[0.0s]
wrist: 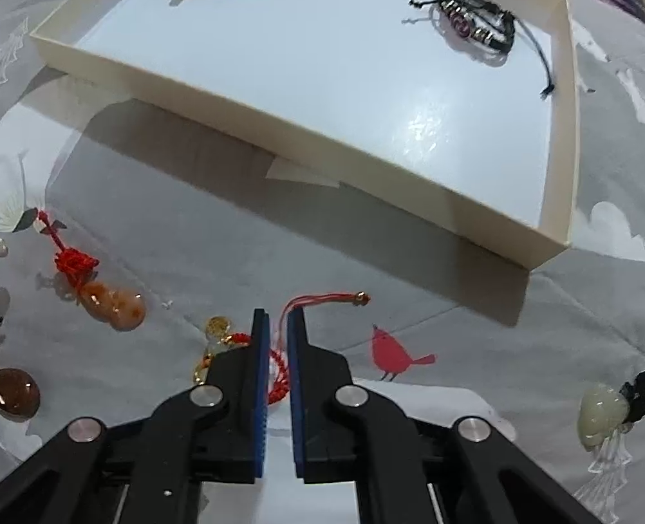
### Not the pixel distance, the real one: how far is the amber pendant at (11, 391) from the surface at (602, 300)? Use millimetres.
304 mm.

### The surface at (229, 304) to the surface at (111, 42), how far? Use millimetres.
200 mm.

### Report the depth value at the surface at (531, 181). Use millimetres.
198 mm.

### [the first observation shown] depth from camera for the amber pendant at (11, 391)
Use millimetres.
138 mm.

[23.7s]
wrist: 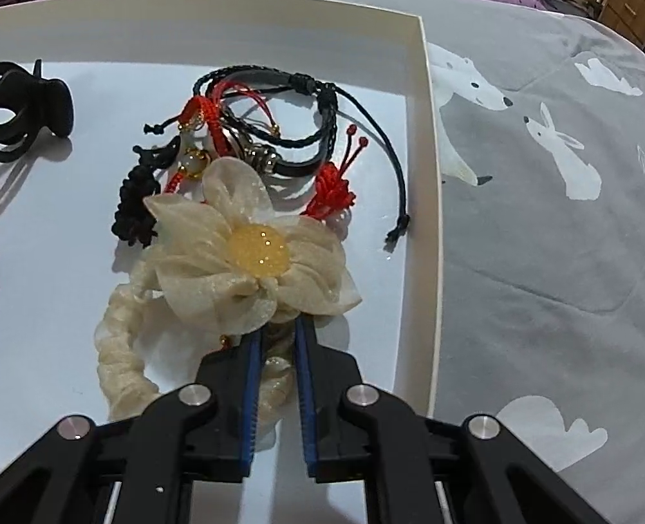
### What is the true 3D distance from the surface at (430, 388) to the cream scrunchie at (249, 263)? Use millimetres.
61 mm.

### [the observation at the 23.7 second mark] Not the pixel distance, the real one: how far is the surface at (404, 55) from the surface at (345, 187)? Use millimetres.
89 mm.

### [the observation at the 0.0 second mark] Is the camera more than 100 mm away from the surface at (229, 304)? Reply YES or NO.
YES.

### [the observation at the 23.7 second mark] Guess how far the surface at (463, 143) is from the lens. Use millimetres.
174 mm.

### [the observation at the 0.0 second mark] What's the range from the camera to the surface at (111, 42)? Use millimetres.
212 mm.

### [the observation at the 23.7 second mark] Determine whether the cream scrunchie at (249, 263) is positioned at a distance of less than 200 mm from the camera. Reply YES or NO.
YES.

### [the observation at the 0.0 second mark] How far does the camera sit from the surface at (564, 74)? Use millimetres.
204 mm.

